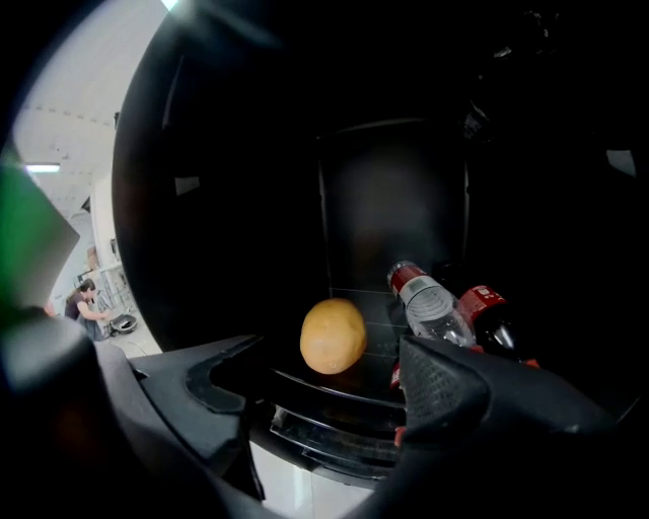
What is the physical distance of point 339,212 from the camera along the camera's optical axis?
12.54 inches

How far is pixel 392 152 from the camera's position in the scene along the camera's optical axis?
241 mm

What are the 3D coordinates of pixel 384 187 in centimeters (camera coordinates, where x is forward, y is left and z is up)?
(26.8, -11.2, 14.2)

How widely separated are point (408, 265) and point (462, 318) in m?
0.145

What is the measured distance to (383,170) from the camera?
259 mm

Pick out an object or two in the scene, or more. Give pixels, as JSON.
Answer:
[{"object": "dark red-labelled bottle", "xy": [489, 315]}, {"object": "yellow-brown potato", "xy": [334, 336]}, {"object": "clear water bottle", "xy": [431, 301]}]

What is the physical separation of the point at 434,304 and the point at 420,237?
15.2 centimetres

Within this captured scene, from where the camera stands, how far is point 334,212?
0.323 metres

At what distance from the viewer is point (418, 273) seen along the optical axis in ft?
0.732

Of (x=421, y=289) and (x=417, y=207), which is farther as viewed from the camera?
(x=417, y=207)

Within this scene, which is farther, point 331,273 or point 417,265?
point 331,273

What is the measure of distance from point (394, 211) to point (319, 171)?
179 mm

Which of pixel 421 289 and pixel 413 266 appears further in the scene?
pixel 413 266

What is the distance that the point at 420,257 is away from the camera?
27.8cm

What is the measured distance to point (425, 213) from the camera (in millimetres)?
253

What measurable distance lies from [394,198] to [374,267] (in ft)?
0.481

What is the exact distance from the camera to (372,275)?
1.071 feet

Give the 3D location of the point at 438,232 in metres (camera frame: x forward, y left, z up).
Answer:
(0.251, -0.213, 0.054)
